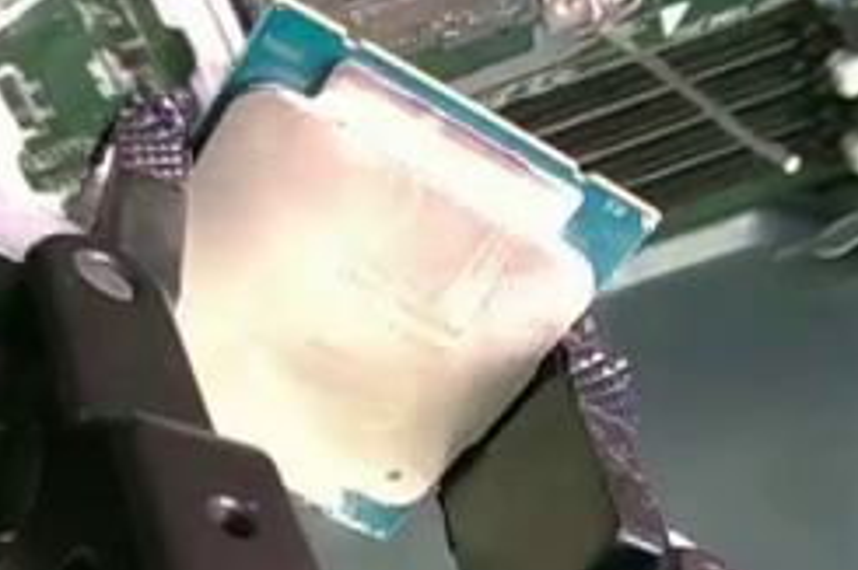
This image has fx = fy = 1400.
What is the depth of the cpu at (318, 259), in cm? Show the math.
Real span: about 4.3 cm
Opposite edges: (184, 180), (527, 383)
Apparent span = sqrt((527 - 184)^2 + (383 - 180)^2) = 399 px
Depth = focal length * real span / apparent span = 1400 * 4.3 / 399 = 15.1 cm
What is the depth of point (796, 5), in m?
0.30
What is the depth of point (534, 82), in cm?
31.1
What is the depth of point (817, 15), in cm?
29.7
